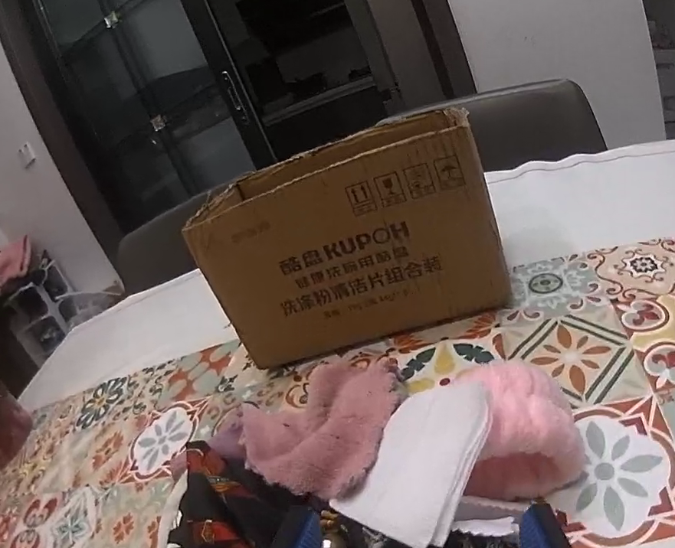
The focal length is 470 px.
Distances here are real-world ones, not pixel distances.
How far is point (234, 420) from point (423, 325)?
0.172 metres

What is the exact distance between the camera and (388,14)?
1473 mm

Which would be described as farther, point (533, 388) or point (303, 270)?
point (303, 270)

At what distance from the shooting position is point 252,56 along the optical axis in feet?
11.318

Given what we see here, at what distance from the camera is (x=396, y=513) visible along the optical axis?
18.2 centimetres

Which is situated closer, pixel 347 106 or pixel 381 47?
pixel 381 47

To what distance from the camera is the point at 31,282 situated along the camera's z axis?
5.756ft

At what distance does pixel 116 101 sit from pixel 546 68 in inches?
60.43

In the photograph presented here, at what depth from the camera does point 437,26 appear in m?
1.274

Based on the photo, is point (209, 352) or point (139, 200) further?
point (139, 200)

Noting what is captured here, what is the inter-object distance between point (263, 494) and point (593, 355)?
229mm

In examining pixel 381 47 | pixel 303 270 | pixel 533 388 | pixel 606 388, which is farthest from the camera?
pixel 381 47

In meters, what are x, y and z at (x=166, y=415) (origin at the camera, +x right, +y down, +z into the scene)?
(-0.177, 0.133, 0.444)

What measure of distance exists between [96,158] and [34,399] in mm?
1364

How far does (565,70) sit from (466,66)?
0.979ft

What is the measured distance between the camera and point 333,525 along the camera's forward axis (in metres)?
0.216

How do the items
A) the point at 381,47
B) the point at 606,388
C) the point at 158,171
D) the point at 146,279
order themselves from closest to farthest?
the point at 606,388 → the point at 146,279 → the point at 381,47 → the point at 158,171

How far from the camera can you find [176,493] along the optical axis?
0.248 metres

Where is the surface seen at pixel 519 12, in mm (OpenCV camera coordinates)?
(481, -821, 1192)

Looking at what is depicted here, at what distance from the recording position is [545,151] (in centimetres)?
68.0

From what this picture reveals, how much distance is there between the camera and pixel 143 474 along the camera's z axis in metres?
0.376

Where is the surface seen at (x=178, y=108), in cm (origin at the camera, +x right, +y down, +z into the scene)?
(-60.6, -64.8, 164.9)

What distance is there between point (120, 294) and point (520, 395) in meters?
2.034
